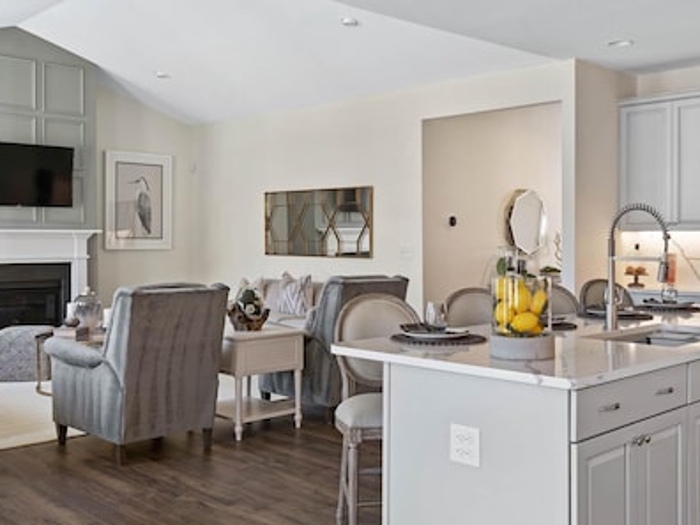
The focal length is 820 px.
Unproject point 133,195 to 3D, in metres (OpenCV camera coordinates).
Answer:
(-2.67, -0.83, 10.29)

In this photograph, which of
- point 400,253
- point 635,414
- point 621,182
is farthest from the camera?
point 400,253

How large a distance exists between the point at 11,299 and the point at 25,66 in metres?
2.52

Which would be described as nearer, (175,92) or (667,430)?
(667,430)

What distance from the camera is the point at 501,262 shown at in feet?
9.27

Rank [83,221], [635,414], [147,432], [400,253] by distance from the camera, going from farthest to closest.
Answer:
[83,221] > [400,253] > [147,432] > [635,414]

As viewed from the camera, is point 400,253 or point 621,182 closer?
point 621,182

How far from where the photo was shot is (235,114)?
996 cm

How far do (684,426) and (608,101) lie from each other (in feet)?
14.8

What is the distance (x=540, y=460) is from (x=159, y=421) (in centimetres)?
300

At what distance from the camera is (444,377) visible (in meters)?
2.69

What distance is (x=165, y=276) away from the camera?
10.6 metres

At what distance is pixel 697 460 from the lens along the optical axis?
291 cm

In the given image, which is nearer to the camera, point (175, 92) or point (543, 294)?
point (543, 294)

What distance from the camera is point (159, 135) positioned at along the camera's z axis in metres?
10.6

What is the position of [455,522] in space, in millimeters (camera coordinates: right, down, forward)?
(343, 847, 2666)

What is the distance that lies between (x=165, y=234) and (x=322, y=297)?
5.32 metres

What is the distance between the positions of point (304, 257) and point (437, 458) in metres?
6.52

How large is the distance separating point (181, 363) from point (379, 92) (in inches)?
167

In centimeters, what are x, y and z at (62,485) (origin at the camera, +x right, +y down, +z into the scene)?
(-150, 117, 437)

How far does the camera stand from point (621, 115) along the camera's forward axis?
22.4 ft

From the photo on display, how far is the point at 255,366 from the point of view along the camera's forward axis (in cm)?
544

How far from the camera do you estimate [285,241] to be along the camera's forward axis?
942 centimetres
